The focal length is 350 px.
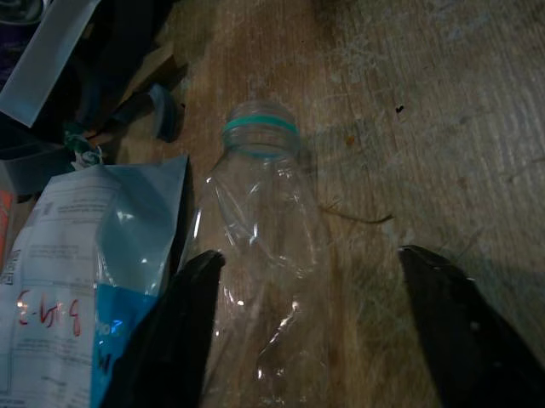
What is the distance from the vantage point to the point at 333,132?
161 millimetres

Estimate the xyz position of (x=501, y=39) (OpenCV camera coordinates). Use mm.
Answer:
(85, -62, 130)

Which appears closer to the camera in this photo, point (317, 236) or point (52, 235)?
point (317, 236)

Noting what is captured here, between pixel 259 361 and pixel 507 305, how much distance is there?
0.292 ft

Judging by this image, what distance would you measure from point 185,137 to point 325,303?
0.142m

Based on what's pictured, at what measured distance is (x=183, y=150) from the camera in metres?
0.220

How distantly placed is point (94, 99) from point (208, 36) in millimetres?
105

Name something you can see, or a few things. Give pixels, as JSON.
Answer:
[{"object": "crushed clear bottle", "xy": [263, 256]}]

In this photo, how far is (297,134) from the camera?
0.165 meters

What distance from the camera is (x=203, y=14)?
247 millimetres

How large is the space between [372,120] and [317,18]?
0.075 metres

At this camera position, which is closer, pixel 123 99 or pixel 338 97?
pixel 338 97

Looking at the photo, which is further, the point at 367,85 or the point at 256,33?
the point at 256,33

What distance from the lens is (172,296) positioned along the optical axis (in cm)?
8.1

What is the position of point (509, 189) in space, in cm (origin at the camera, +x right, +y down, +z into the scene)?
(7.8, -0.4, 11.6)

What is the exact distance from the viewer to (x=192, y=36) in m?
0.247

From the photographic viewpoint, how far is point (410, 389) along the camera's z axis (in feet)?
0.367

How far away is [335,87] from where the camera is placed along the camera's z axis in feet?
0.550
